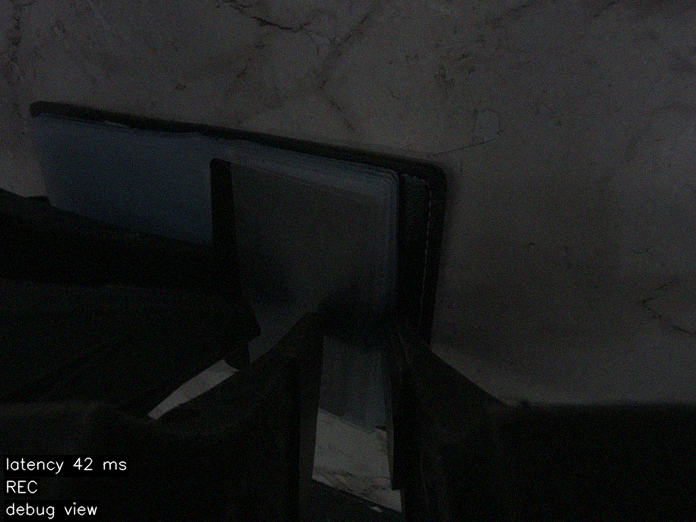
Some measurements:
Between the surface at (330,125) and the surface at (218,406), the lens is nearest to the surface at (218,406).
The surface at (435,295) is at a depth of 0.141 m.
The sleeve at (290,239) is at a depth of 0.145 m.
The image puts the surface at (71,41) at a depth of 0.165 m.
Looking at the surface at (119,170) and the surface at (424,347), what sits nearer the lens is the surface at (424,347).
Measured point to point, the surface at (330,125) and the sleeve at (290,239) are 0.036 m apart.
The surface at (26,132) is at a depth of 0.200 m.
